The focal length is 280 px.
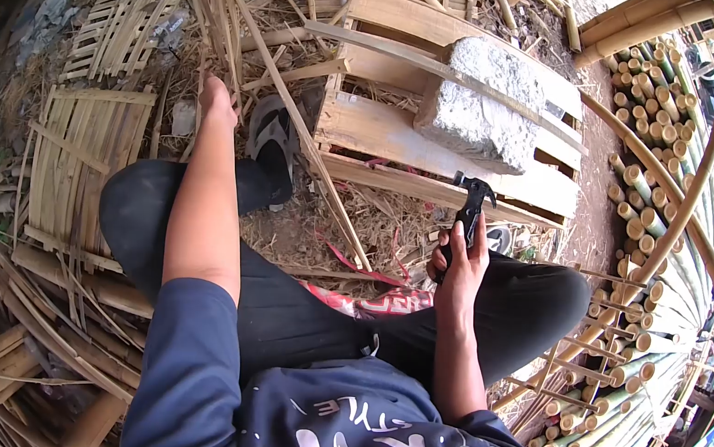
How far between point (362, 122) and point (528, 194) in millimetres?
359

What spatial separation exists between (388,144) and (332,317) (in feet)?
0.94

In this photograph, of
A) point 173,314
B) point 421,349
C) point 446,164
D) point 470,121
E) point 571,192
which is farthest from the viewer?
point 571,192

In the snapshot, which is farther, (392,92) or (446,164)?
(392,92)

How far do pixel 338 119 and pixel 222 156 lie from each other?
0.617ft

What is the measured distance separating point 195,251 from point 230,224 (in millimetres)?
58

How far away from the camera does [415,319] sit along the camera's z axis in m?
0.46

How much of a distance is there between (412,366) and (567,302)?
0.27m

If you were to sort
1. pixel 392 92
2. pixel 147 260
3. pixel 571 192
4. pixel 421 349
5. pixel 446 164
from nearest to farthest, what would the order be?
pixel 147 260 < pixel 421 349 < pixel 446 164 < pixel 571 192 < pixel 392 92

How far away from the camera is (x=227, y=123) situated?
36.5 cm

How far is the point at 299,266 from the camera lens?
2.463 ft

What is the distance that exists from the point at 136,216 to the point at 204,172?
0.10 metres

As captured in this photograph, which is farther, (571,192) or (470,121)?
(571,192)

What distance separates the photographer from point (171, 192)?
28.6cm

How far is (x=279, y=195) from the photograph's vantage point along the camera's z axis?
2.177ft

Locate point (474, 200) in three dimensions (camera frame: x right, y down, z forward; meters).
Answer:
(0.167, -0.032, 0.380)

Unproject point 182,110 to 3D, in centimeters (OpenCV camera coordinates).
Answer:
(-46.4, -29.9, 60.6)

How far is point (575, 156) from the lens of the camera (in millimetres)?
505

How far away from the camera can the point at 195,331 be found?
0.614 feet

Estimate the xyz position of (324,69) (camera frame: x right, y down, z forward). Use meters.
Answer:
(-0.045, -0.213, 0.352)

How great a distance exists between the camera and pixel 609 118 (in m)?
0.83

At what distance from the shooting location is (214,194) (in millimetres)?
293
